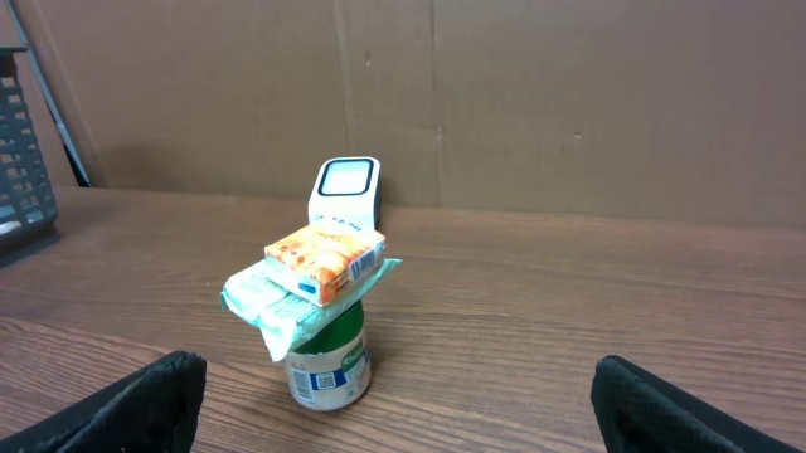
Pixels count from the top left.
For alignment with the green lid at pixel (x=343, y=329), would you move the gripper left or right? left
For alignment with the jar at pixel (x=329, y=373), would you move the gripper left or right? left
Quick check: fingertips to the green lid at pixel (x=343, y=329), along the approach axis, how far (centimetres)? around 16.0 centimetres
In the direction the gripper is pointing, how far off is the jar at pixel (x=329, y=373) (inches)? around 5.9 inches
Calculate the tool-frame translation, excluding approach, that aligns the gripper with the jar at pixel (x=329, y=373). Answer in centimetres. left by 5.1 centimetres, down by 14.8 centimetres
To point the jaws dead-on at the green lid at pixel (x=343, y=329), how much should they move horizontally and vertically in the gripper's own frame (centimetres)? left by 4.1 centimetres, down by 11.6 centimetres
